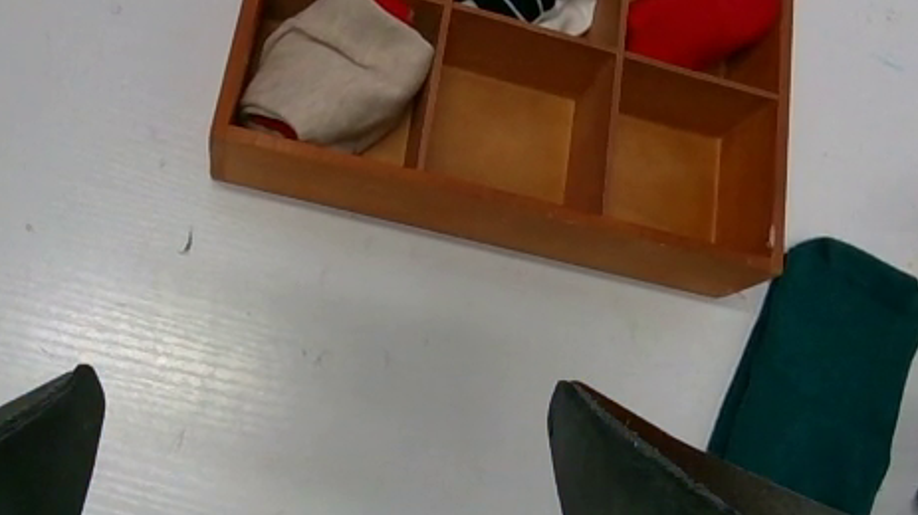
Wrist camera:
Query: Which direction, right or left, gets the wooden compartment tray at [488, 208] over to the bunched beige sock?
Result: left
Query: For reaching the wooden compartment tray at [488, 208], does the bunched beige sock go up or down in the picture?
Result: down
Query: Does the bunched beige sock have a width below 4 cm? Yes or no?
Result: no
